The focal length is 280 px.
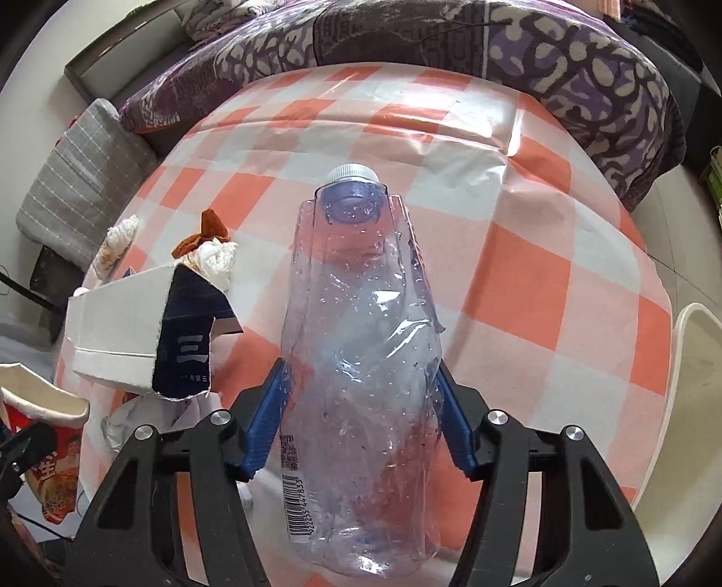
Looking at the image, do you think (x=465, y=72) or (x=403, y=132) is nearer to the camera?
(x=403, y=132)

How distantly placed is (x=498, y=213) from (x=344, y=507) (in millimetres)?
160

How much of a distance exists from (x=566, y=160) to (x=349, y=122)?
18.7cm

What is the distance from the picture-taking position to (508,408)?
4.29 inches

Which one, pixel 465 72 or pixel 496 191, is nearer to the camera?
pixel 496 191

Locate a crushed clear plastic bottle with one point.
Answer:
[361, 361]

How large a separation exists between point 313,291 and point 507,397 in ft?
0.33

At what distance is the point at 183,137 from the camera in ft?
1.05

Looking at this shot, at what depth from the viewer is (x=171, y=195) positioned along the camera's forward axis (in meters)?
0.25

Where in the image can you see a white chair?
[695,407]

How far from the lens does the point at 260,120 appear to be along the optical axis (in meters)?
0.25

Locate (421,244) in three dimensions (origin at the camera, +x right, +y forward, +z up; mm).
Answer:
(33, 150, 28)

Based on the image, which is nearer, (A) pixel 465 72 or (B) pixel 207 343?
(B) pixel 207 343

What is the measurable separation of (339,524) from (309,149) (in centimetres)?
24.2

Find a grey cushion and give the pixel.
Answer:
(81, 190)

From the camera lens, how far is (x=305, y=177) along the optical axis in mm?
196

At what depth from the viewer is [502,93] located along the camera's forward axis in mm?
205

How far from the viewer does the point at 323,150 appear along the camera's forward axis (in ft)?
0.66

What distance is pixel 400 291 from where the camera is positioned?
96 millimetres

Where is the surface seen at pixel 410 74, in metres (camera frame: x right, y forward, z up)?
(0.056, 0.238, 0.249)
